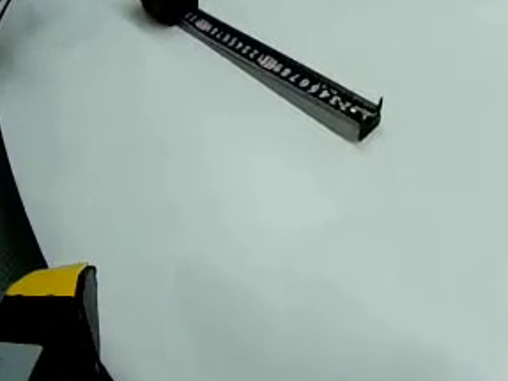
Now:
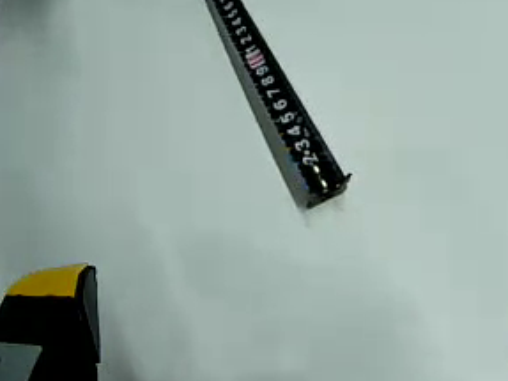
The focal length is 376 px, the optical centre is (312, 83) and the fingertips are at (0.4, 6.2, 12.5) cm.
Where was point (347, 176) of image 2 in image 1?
[379, 105]
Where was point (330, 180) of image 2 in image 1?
[368, 111]
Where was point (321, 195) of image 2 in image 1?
[365, 126]
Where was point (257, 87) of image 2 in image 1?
[279, 79]
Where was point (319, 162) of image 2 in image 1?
[353, 104]
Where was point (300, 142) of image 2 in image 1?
[332, 99]
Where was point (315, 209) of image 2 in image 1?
[365, 140]
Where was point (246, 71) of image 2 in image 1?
[266, 72]
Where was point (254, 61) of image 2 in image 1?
[267, 64]
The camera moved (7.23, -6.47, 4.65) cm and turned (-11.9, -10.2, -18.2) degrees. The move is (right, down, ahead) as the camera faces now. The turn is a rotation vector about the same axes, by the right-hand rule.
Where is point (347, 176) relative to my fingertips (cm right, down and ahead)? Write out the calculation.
In image 1: (379, 105)
Lens distortion: small
With the camera's turn undone = (379, 105) rotated by (11.9, 10.2, 18.2) degrees = (452, 59)
Parallax in y = 59 - 176 = -117 px
Pixels from centre = 59 - 83 = -24 px
Depth = (focal length * move down - pixels from centre * move ahead) / parallax = (376 * (-6.47) - (-24) * 4.65) / (-117) = (-2432.72 - (-111.6)) / (-117) = -2321.12 / (-117) = 19.8 cm
Right of the camera = (x - centre x) * depth / focal length = (347 - 312) * 19.8 / 376 = 1.8 cm
Down from the camera = (y - centre y) * depth / focal length = (176 - 83) * 19.8 / 376 = 4.9 cm
From the fingertips = (right, down, depth) - fingertips = (1.8, 4.9, 19.8) - (0.4, 6.2, 12.5) = (1.4, -1.3, 7.3) cm
Would closing now pinch that exact spot? no
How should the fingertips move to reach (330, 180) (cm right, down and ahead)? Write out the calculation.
In image 1: (368, 111)
Lens distortion: small
With the camera's turn undone = (368, 111) rotated by (11.9, 10.2, 18.2) degrees = (439, 61)
Parallax in y = 61 - 180 = -119 px
Pixels from centre = 61 - 83 = -22 px
Depth = (focal length * move down - pixels from centre * move ahead) / parallax = (376 * (-6.47) - (-22) * 4.65) / (-119) = (-2432.72 - (-102.3)) / (-119) = -2330.42 / (-119) = 19.6 cm
Right of the camera ~ 1.0 cm
Down from the camera ~ 5.2 cm
From the fingertips = (right, down, depth) - fingertips = (1.0, 5.2, 19.6) - (0.4, 6.2, 12.5) = (0.6, -1.0, 7.1) cm
Would closing now pinch that exact spot? no
